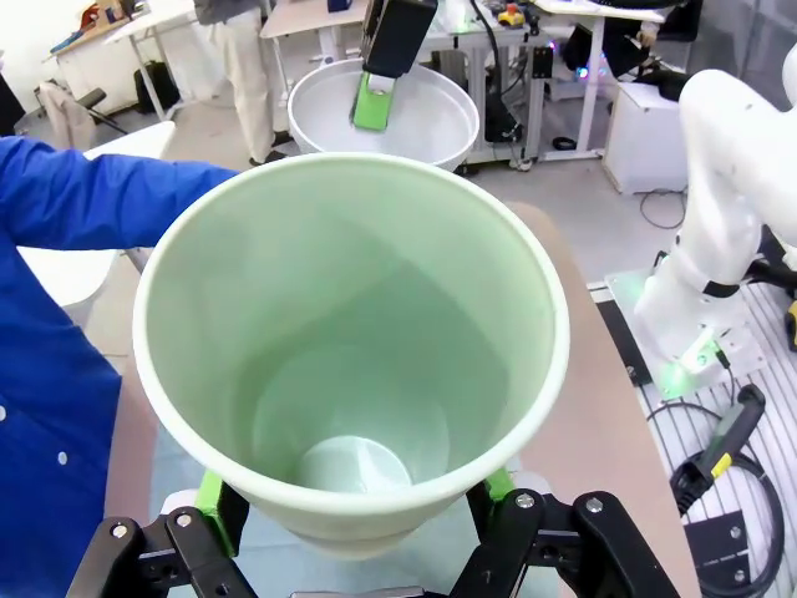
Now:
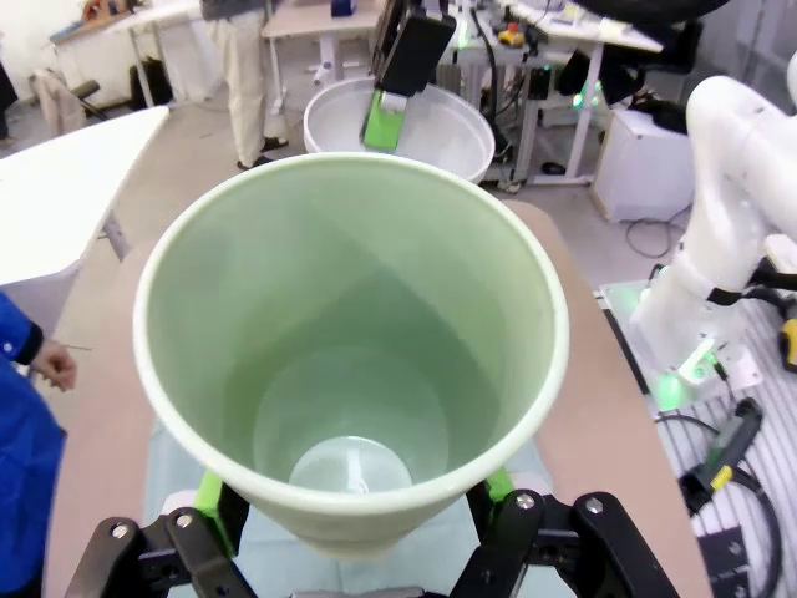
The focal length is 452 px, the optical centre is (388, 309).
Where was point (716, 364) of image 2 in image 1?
[718, 352]
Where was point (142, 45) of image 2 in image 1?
[144, 50]
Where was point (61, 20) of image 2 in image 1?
[61, 34]
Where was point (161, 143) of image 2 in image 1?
[172, 145]
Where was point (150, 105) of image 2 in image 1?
[157, 108]
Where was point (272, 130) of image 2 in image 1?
[281, 123]
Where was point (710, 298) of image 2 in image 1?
[706, 291]
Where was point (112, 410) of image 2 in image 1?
[146, 430]
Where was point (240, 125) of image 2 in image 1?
[248, 122]
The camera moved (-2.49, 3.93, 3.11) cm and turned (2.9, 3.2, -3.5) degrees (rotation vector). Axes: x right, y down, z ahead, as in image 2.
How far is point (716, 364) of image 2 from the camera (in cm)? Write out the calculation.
Match in image 1: (718, 352)
Lens distortion: too large to triangulate
Estimated depth: about 52.4 cm
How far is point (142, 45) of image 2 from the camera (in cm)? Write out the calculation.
Match in image 1: (144, 50)
Lens distortion: too large to triangulate
Estimated depth: about 251.9 cm
